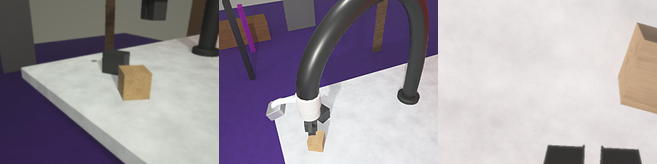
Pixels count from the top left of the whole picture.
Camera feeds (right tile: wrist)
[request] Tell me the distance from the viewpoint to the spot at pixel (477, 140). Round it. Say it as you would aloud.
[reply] twelve inches
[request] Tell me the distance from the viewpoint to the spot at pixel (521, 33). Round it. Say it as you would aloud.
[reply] ten inches
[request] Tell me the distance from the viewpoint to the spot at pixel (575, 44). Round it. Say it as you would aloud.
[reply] nine inches
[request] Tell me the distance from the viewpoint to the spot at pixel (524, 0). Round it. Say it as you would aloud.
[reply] nine inches
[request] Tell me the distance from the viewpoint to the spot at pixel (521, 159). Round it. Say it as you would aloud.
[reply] twelve inches
